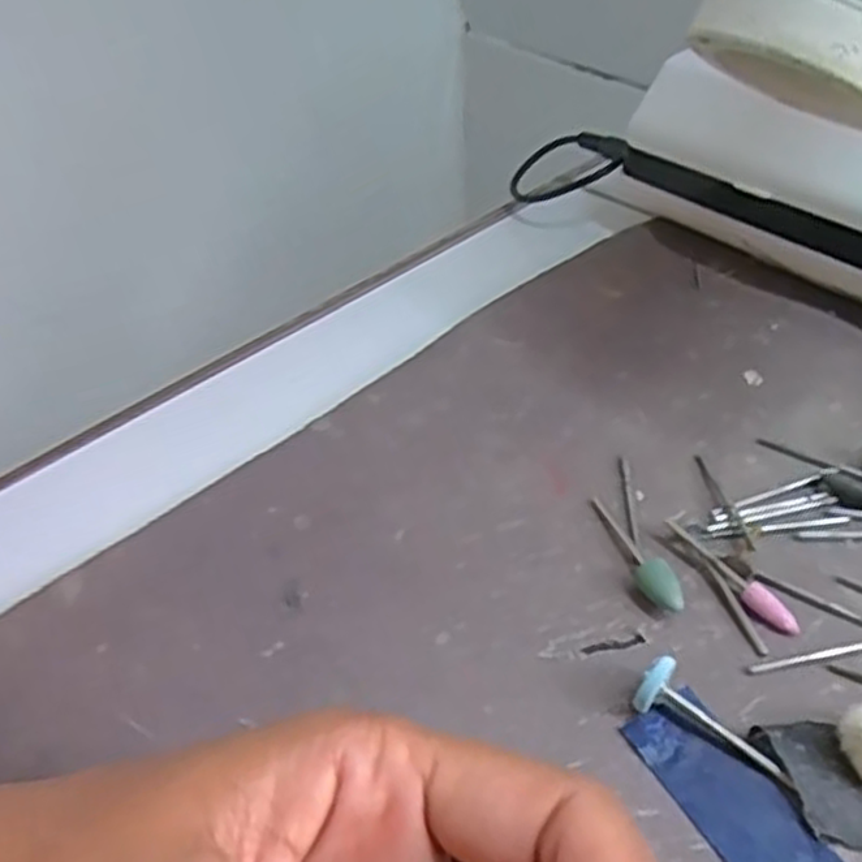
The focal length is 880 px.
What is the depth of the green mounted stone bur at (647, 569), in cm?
24.8
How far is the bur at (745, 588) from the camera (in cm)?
23.8
